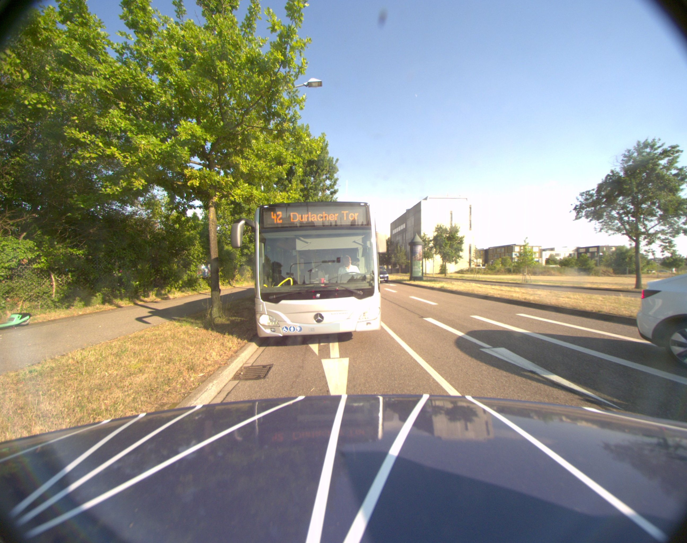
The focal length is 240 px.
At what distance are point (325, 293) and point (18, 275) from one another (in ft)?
28.9

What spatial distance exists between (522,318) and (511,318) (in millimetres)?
331

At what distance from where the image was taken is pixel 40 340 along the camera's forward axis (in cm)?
529

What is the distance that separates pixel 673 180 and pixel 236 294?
1124 inches

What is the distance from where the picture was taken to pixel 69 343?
517cm

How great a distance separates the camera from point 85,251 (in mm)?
9050

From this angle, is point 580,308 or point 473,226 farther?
point 473,226

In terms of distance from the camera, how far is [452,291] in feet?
49.2

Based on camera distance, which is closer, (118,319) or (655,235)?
(118,319)

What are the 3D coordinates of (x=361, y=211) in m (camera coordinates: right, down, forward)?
(0.33, -1.23, 4.74)

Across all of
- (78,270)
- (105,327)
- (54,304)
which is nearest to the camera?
(105,327)

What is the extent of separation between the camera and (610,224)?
19.4 metres

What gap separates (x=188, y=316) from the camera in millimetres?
8284

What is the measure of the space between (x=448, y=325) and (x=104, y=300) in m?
11.9

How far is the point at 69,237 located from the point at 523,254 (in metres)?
35.7

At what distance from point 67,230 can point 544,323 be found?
16.0 meters

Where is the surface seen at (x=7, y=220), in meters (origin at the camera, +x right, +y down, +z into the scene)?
(-9.09, -1.44, 6.50)

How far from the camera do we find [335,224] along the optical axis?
4764 mm

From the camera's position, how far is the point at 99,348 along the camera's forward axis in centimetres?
486

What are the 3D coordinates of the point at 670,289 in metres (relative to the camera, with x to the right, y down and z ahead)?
(5.06, 0.24, 3.75)

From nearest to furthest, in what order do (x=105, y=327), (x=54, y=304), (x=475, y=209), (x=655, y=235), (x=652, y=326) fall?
(x=652, y=326) → (x=105, y=327) → (x=54, y=304) → (x=655, y=235) → (x=475, y=209)

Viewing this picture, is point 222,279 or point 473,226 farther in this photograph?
point 473,226

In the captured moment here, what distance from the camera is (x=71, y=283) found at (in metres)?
7.65
